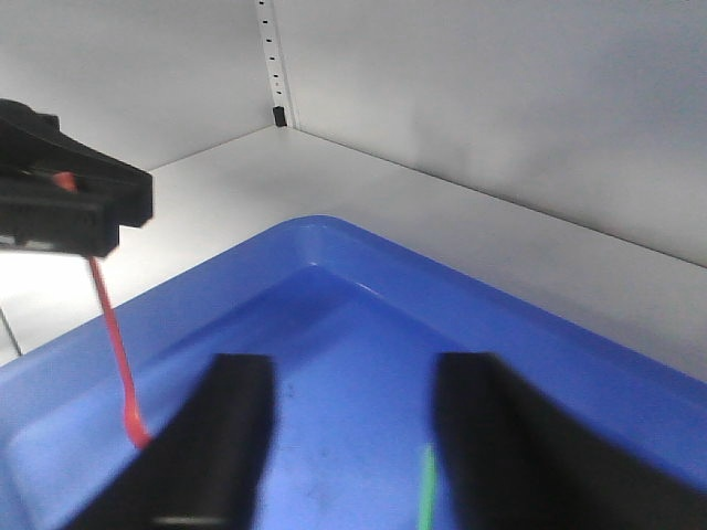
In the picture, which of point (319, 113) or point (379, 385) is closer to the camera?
point (379, 385)

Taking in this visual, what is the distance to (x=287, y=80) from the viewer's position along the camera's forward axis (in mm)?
623

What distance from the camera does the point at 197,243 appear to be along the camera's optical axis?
1.455 feet

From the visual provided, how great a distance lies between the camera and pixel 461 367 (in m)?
0.101

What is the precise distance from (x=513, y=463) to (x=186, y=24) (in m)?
0.576

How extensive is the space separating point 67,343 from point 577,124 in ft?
1.151

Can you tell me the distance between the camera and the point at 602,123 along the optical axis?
1.202ft

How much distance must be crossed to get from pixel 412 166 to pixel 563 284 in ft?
0.709

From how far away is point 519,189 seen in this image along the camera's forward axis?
0.442 m

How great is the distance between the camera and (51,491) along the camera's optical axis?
258 millimetres

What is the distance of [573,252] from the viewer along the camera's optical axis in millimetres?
383

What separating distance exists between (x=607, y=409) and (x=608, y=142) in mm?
193

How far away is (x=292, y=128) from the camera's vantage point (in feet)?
2.118

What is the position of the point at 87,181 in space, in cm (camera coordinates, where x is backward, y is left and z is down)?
(-20.8, 10.0, -2.5)

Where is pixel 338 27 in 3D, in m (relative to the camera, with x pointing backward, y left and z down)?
(-0.522, 0.013, -0.211)

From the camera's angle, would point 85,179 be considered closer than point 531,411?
No

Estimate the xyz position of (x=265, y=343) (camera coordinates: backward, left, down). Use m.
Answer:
(-0.328, 0.052, 0.058)

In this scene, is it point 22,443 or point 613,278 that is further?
point 613,278

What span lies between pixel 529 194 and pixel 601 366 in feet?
0.683

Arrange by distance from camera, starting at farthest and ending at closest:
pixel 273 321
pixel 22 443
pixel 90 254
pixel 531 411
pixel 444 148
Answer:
pixel 444 148
pixel 273 321
pixel 22 443
pixel 90 254
pixel 531 411

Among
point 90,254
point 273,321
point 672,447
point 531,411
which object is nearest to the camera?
point 531,411

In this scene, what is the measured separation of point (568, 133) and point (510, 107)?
50 mm

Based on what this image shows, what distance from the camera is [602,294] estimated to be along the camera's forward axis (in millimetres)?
343
